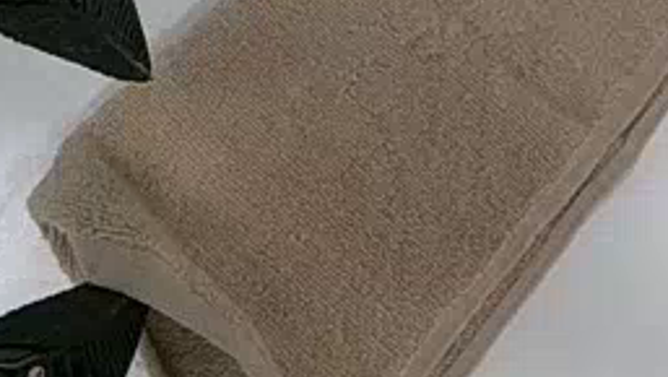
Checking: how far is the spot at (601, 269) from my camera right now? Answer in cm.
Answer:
25.8
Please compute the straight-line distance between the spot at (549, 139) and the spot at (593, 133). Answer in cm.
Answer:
2.1
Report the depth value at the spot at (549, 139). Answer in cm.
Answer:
25.5
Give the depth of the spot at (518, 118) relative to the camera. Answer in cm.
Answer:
25.7
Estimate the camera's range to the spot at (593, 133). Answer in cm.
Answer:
25.6
